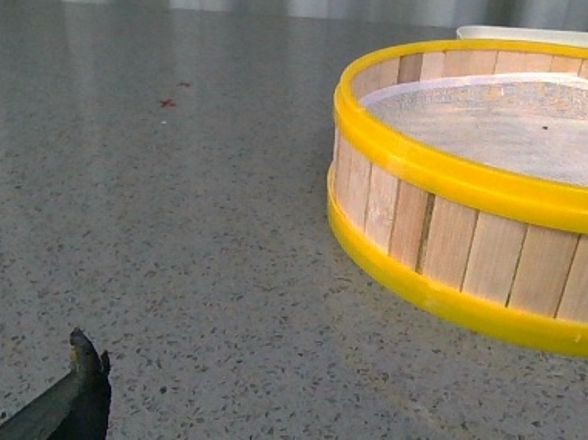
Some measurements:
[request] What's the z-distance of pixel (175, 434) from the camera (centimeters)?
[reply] 19.1 centimeters or so.
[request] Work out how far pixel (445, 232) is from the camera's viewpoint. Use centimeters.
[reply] The camera is 23.1 centimeters from pixel (445, 232).
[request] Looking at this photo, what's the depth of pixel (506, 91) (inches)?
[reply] Somewhere near 15.5 inches.
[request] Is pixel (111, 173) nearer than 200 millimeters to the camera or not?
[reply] no
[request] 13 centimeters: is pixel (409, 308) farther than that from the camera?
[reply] yes
